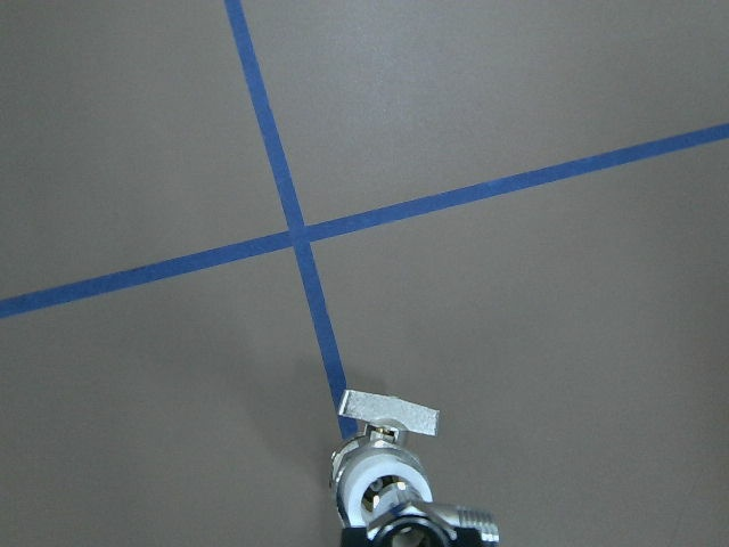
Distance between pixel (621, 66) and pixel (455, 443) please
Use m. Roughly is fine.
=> About 0.27 metres, straight-line.
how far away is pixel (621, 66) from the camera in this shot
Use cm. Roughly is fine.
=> Depth: 35 centimetres.
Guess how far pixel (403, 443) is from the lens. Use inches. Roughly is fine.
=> Estimated at 10 inches.
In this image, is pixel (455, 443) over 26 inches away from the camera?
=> nope
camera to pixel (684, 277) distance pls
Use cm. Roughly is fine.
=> Its depth is about 33 centimetres.
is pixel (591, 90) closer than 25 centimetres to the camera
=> nope
